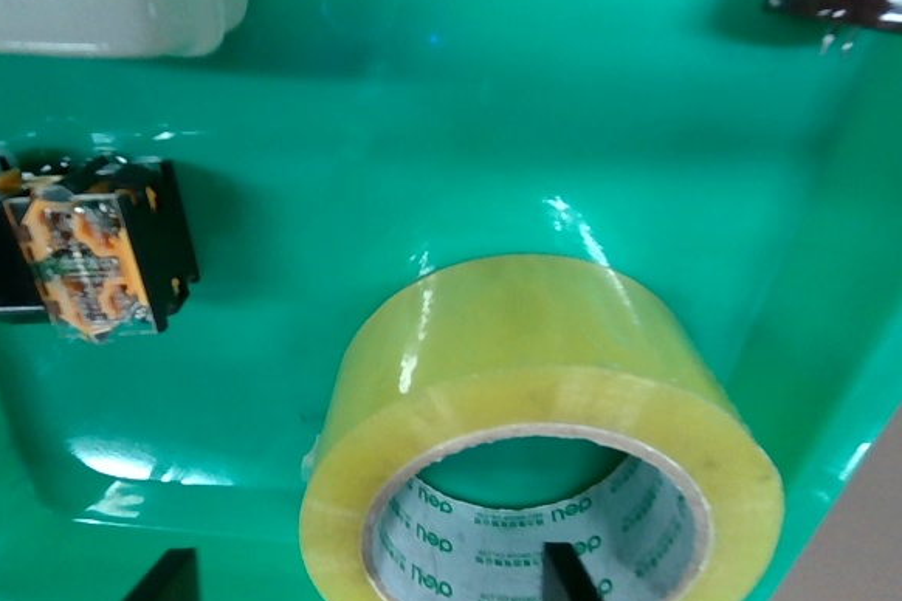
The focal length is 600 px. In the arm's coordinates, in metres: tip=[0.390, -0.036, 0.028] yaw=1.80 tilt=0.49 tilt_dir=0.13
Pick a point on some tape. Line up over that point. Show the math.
Tape: at (507, 347)
Spot straight below the gripper: (373, 558)
Gap right in the image ≈ 0.030 m
Gap up in the image ≈ 0.073 m
Image right, in the arm's axes = (cos(yaw), sin(yaw)) = (cos(1.80), sin(1.80)) = (-0.227, 0.974)
Image up, in the arm's axes = (-sin(yaw), cos(yaw)) = (-0.974, -0.227)
Move = gap right × image right + gap up × image up = 0.030 × (-0.227, 0.974) + 0.073 × (-0.974, -0.227) = (-0.078, 0.013) m
New position = tip + move = (0.390, -0.036) + (-0.078, 0.013) = (0.312, -0.023) m
Length of the move = √((-0.078)² + 0.013²) = 0.079 m
Lined up to begin with (within 0.02 m)? 0.079 ≥ 0.02, so no
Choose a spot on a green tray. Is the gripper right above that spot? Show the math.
Green tray: at (383, 130)
Spot straight below the gripper: (373, 558)
Gap right in the image ≈ 0.004 m
Gap up in the image ≈ 0.107 m
Image right, in the arm's axes = (cos(yaw), sin(yaw)) = (cos(1.80), sin(1.80)) = (-0.227, 0.974)
Image up, in the arm's axes = (-sin(yaw), cos(yaw)) = (-0.974, -0.227)
Move = gap right × image right + gap up × image up = 0.004 × (-0.227, 0.974) + 0.107 × (-0.974, -0.227) = (-0.105, -0.020) m
New position = tip + move = (0.390, -0.036) + (-0.105, -0.020) = (0.285, -0.056) m
Length of the move = √((-0.105)² + (-0.020)²) = 0.107 m
Lined up (within 0.02 m)? 0.107 ≥ 0.02, so no
